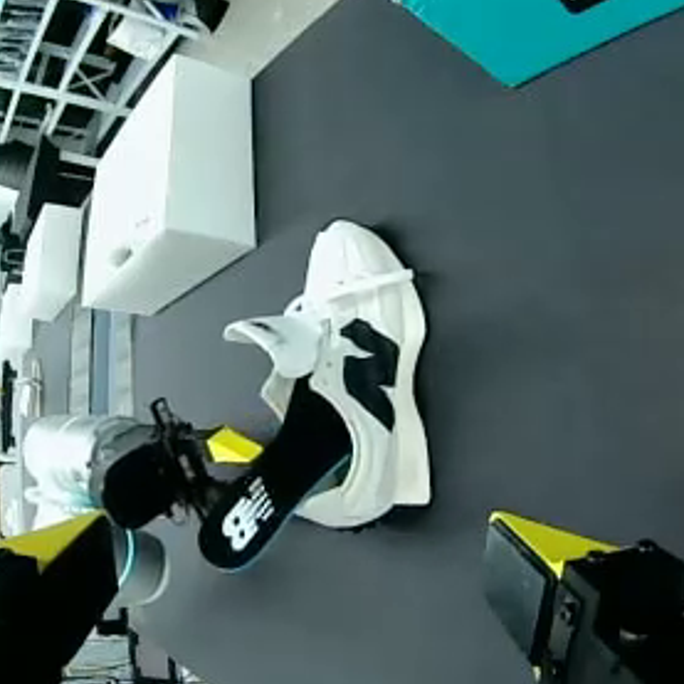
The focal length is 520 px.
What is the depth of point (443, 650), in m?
0.40
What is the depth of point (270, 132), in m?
0.71
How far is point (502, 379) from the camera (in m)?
0.40
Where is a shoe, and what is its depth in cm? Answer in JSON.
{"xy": [349, 337], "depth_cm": 44.2}
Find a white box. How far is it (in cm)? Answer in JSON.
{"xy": [174, 181], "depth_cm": 63.3}
